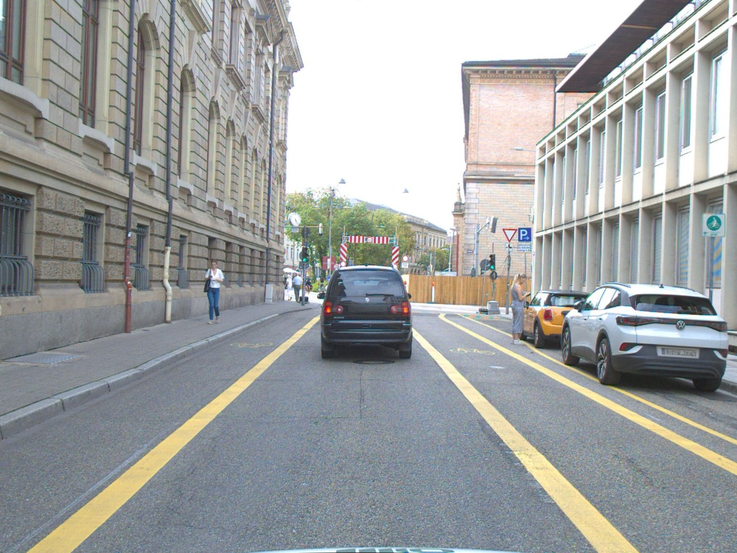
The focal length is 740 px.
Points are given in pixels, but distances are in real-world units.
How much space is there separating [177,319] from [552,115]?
146ft

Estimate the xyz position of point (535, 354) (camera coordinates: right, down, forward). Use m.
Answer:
(3.77, 1.68, 16.86)

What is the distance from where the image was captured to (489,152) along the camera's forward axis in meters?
59.7

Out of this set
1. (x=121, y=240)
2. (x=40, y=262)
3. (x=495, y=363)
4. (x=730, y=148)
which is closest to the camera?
(x=40, y=262)

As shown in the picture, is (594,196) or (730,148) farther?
(594,196)

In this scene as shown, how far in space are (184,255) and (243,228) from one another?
428 inches

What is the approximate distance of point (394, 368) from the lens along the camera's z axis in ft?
42.3

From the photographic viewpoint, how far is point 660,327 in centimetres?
1150

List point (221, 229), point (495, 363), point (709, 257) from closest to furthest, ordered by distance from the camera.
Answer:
1. point (495, 363)
2. point (709, 257)
3. point (221, 229)

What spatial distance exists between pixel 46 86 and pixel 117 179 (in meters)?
3.87

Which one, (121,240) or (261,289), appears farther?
(261,289)

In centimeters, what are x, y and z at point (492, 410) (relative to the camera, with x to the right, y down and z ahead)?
(149, 154, 899)

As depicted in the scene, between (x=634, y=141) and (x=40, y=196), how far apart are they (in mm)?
20418

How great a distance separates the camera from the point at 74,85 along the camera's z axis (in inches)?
552

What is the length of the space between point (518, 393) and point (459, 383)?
100 centimetres

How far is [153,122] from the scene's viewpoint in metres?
19.9

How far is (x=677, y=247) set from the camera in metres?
22.2

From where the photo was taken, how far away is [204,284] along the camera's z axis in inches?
1028

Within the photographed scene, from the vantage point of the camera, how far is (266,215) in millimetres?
42098

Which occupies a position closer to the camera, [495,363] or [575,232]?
[495,363]

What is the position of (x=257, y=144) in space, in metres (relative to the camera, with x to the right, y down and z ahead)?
(-5.56, -6.33, 37.22)

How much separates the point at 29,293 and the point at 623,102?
21.2 metres

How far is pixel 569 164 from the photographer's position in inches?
1341
